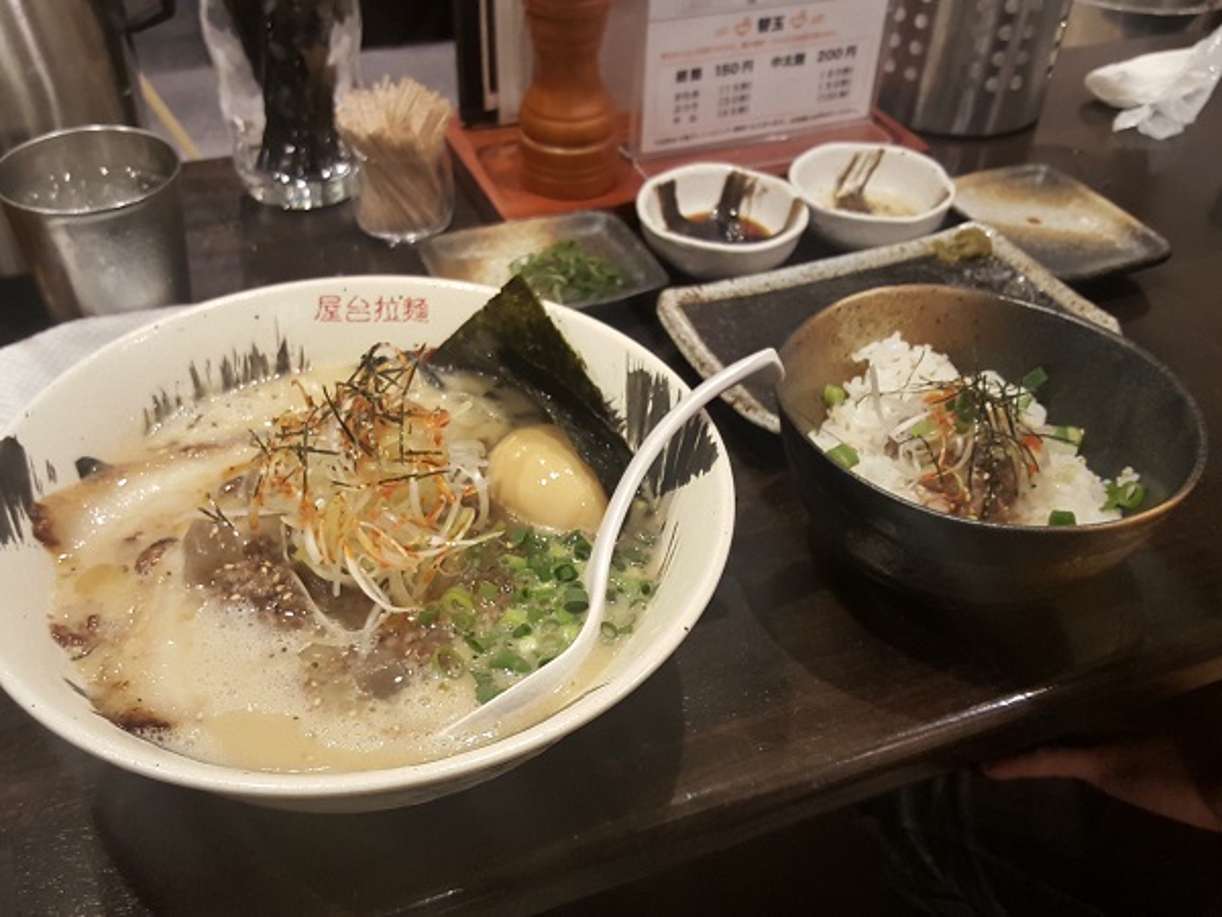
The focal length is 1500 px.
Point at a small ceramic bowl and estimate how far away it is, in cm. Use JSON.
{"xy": [1068, 392], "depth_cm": 53.7}
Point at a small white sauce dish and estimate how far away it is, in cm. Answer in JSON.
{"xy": [703, 202], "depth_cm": 70.2}
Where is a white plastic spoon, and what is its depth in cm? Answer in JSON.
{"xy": [603, 549], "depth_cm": 44.3}
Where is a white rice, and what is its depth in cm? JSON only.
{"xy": [907, 406], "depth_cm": 53.2}
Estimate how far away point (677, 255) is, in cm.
65.9
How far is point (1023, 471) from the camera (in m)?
0.51
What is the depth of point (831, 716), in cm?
46.1
